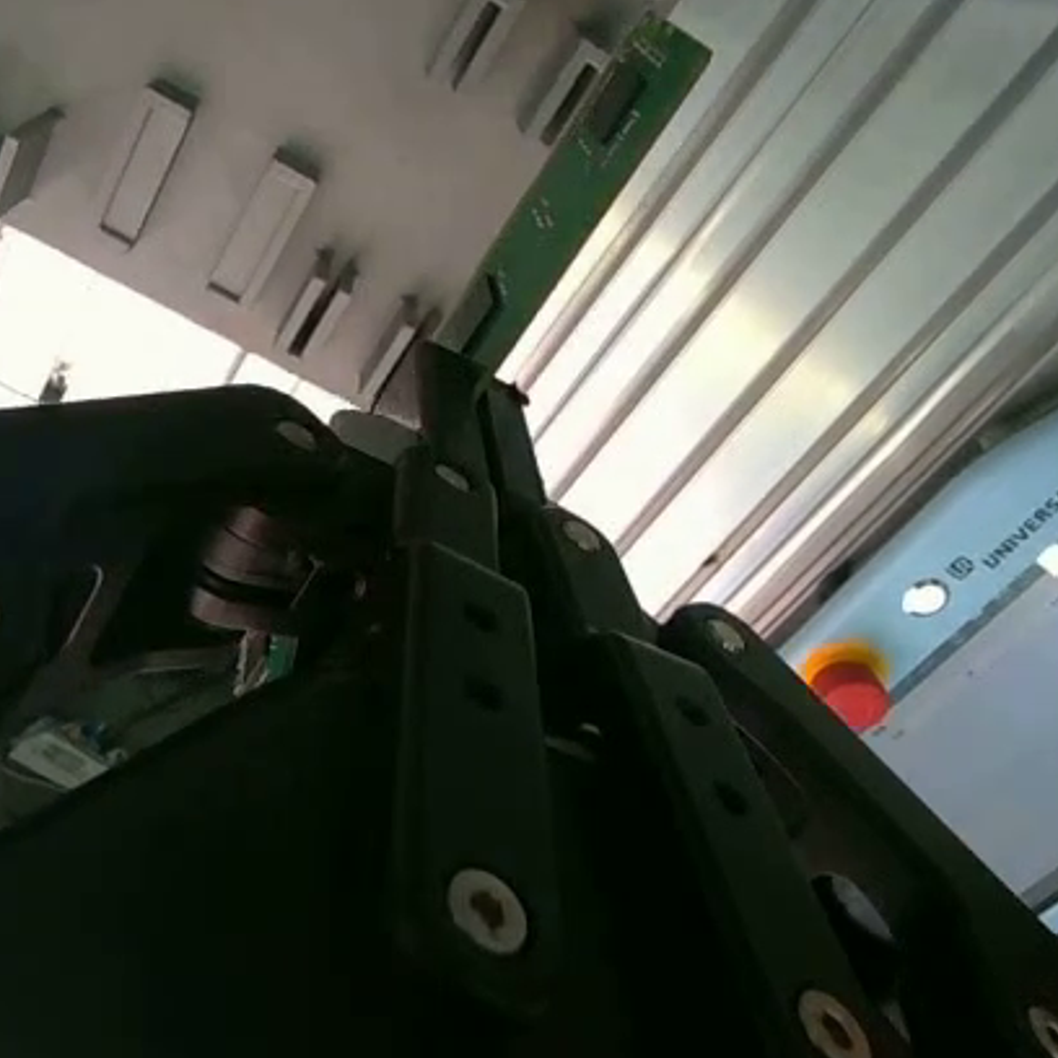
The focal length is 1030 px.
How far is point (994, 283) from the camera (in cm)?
37.6
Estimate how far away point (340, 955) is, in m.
0.066
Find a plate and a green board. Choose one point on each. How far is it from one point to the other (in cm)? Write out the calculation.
Plate: pixel (81, 14), depth ~ 33.5 cm
Green board: pixel (579, 180), depth ~ 16.8 cm
Difference across the image ~ 16.7 cm
Depth difference = 33.5 - 16.8 = 16.7 cm
Straight-line distance = sqrt(difference across the image**2 + depth difference**2) = sqrt(16.7**2 + 16.7**2) = 23.6 cm
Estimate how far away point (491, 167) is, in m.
0.356
